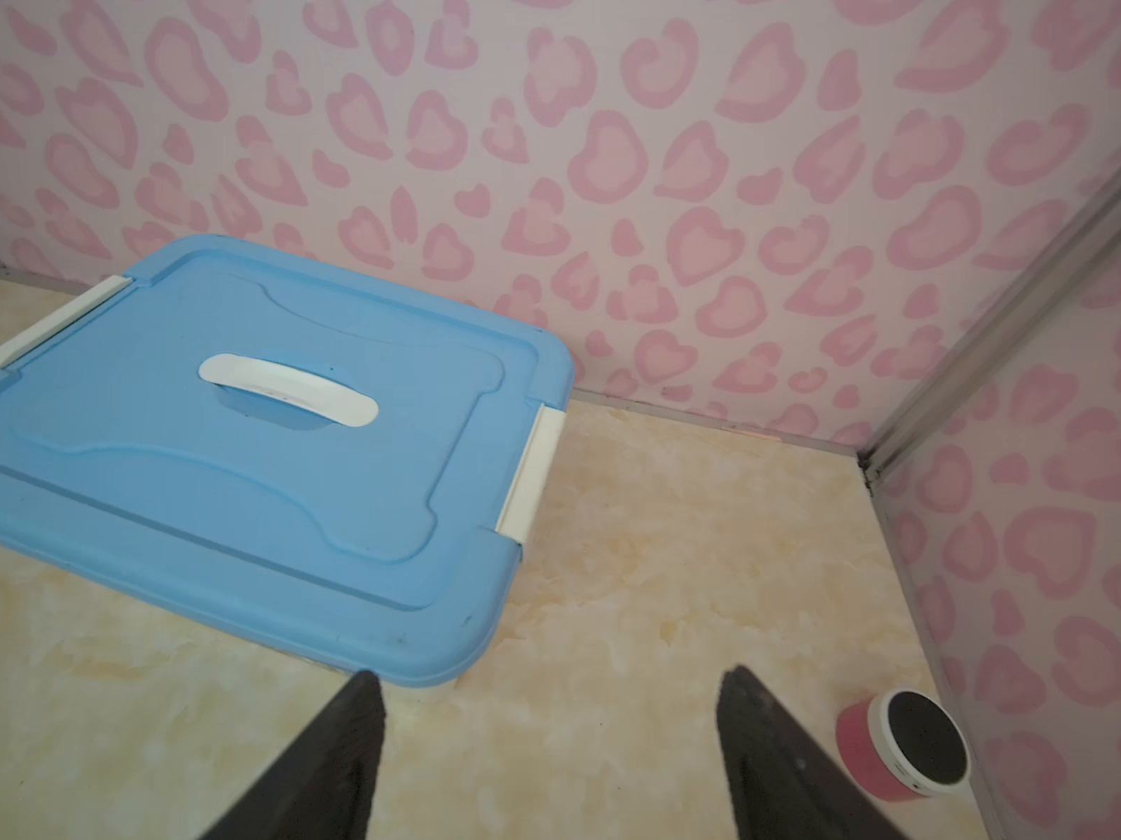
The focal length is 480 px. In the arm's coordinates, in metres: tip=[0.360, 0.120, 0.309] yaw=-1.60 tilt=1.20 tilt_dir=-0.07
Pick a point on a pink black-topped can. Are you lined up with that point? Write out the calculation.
Pink black-topped can: at (900, 748)
Going straight down, the gripper lands at: (492, 827)
Offset right in the image: about 0.275 m
Offset up in the image: about 0.037 m
Image right, in the arm's axes = (cos(yaw), sin(yaw)) = (cos(-1.60), sin(-1.60)) = (-0.029, -1.000)
Image up, in the arm's axes = (-sin(yaw), cos(yaw)) = (1.000, -0.029)
Move = offset right * image right + offset up * image up = 0.275 * (-0.029, -1.000) + 0.037 * (1.000, -0.029) = (0.029, -0.276) m
Goal = tip + move = (0.360, 0.120) + (0.029, -0.276) = (0.389, -0.156) m
Length of the move = sqrt(0.029^2 + (-0.276)^2) = 0.278 m
Lined up (within 0.02 m)? 0.278 >= 0.02, so no
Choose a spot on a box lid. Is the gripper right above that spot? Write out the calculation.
Box lid: at (224, 440)
Going straight down, the gripper lands at: (492, 827)
Offset right in the image: about -0.164 m
Offset up in the image: about 0.146 m
Image right, in the arm's axes = (cos(yaw), sin(yaw)) = (cos(-1.60), sin(-1.60)) = (-0.029, -1.000)
Image up, in the arm's axes = (-sin(yaw), cos(yaw)) = (1.000, -0.029)
Move = offset right * image right + offset up * image up = -0.164 * (-0.029, -1.000) + 0.146 * (1.000, -0.029) = (0.151, 0.160) m
Goal = tip + move = (0.360, 0.120) + (0.151, 0.160) = (0.511, 0.280) m
Length of the move = sqrt(0.151^2 + 0.160^2) = 0.220 m
Lined up (within 0.02 m)? 0.220 >= 0.02, so no
